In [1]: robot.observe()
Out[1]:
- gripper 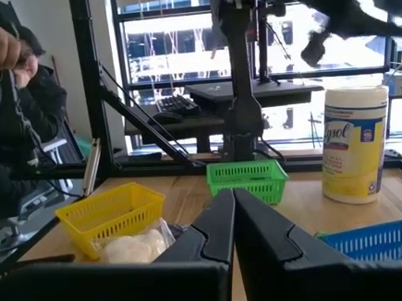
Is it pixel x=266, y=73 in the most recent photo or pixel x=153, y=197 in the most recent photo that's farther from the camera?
pixel x=266, y=73 in the most recent photo

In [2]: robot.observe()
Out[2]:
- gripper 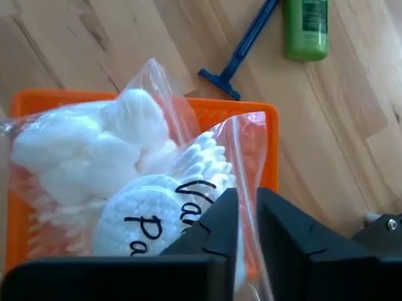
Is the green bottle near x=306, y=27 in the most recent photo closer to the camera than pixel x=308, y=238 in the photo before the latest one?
no

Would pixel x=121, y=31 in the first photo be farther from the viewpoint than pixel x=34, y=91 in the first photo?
yes

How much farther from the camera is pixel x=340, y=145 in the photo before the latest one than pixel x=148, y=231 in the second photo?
0.42 metres

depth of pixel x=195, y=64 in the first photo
approximately 3.36 metres

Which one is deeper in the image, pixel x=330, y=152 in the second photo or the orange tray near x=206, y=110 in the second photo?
pixel x=330, y=152 in the second photo

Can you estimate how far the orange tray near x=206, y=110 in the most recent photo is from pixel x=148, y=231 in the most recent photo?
approximately 0.08 metres

